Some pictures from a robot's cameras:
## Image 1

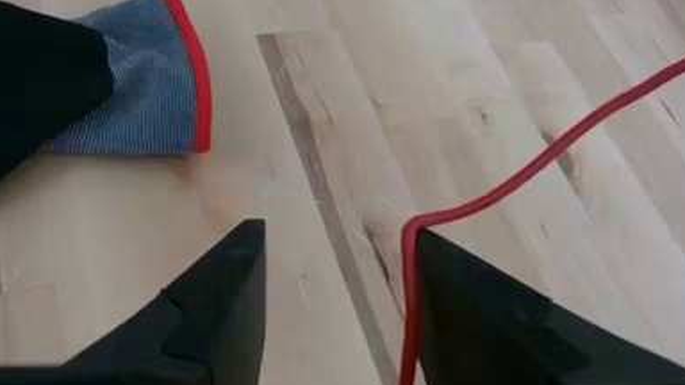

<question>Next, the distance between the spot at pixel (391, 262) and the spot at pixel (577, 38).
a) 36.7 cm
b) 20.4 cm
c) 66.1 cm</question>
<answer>b) 20.4 cm</answer>
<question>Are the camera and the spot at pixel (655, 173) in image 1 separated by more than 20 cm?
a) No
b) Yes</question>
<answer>b) Yes</answer>
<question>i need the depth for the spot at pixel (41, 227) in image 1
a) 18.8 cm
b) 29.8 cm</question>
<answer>a) 18.8 cm</answer>
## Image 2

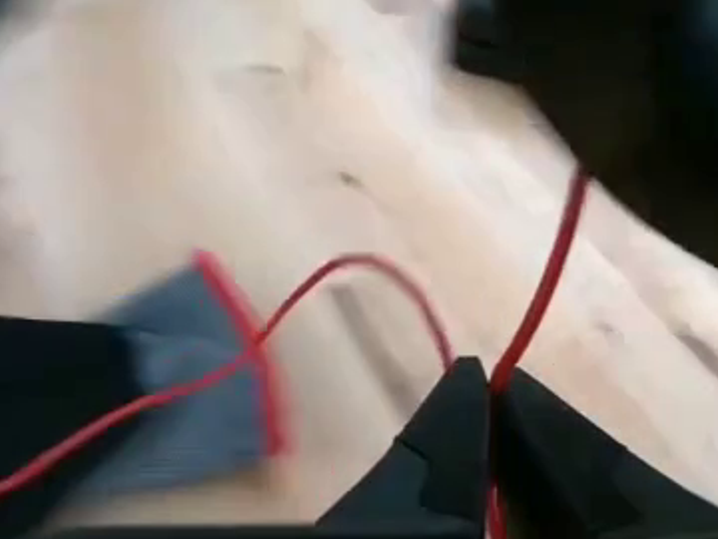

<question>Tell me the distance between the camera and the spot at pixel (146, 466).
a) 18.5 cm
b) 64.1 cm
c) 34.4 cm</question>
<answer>a) 18.5 cm</answer>
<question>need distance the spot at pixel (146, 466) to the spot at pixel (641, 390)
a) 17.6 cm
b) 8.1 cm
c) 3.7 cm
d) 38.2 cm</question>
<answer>a) 17.6 cm</answer>
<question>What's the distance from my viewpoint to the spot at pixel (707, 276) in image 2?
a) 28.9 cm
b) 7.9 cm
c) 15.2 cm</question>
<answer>a) 28.9 cm</answer>
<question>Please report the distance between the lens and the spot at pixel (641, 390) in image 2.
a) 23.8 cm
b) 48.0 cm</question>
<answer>a) 23.8 cm</answer>
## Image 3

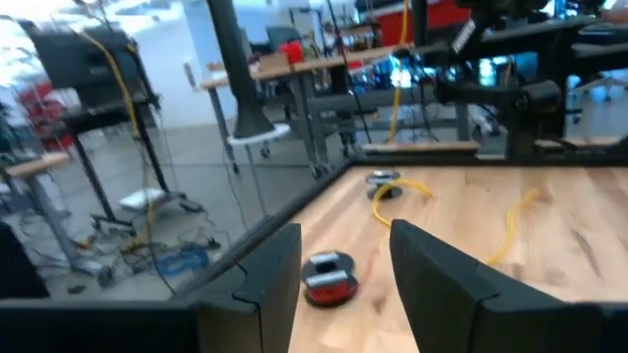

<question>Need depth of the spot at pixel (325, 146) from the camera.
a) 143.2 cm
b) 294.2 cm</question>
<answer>b) 294.2 cm</answer>
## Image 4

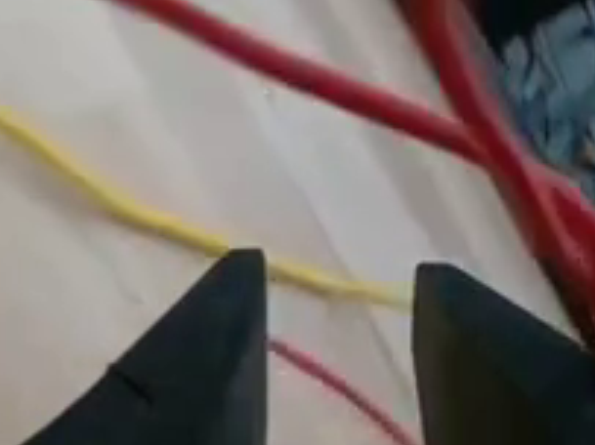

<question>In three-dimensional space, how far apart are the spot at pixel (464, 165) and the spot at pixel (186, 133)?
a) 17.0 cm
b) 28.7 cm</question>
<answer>a) 17.0 cm</answer>
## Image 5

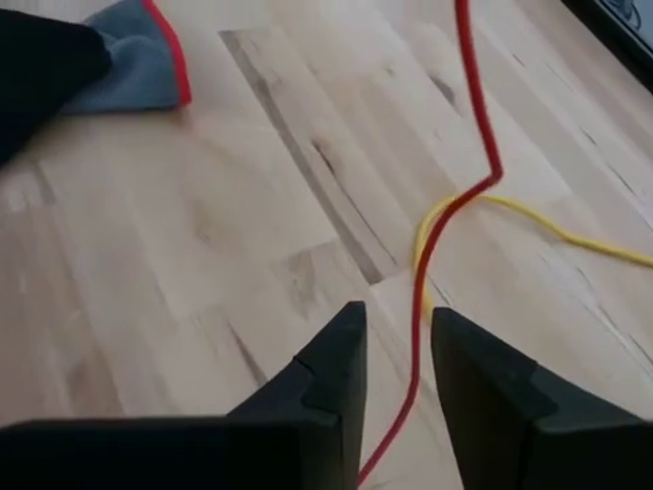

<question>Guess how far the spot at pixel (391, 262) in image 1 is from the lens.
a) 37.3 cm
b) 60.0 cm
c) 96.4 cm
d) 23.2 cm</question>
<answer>d) 23.2 cm</answer>
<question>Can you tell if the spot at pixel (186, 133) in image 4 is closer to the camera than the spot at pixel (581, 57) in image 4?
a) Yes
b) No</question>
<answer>a) Yes</answer>
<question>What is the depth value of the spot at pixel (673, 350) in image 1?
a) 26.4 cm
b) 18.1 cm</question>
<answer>a) 26.4 cm</answer>
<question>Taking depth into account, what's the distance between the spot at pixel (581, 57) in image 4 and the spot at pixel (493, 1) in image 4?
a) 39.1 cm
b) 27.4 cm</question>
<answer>a) 39.1 cm</answer>
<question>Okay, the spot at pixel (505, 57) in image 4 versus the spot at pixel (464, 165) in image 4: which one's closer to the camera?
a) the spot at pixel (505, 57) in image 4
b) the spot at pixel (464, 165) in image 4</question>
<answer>b) the spot at pixel (464, 165) in image 4</answer>
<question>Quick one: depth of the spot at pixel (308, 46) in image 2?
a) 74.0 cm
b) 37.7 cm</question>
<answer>b) 37.7 cm</answer>
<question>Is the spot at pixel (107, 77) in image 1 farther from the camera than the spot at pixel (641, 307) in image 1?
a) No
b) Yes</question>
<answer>a) No</answer>
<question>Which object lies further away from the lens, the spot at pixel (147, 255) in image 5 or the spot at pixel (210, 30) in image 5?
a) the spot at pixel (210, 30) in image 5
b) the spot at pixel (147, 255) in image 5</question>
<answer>a) the spot at pixel (210, 30) in image 5</answer>
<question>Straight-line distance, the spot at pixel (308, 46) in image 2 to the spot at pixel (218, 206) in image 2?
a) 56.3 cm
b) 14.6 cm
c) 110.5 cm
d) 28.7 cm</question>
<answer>b) 14.6 cm</answer>
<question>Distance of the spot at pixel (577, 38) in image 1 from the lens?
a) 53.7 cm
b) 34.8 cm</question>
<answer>b) 34.8 cm</answer>
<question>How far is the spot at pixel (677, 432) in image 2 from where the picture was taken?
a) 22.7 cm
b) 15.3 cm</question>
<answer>a) 22.7 cm</answer>
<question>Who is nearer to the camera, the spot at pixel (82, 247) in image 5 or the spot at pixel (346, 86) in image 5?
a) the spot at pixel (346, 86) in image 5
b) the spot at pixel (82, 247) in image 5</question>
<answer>b) the spot at pixel (82, 247) in image 5</answer>
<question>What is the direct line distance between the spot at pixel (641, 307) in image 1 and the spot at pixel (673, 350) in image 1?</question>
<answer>2.0 cm.</answer>
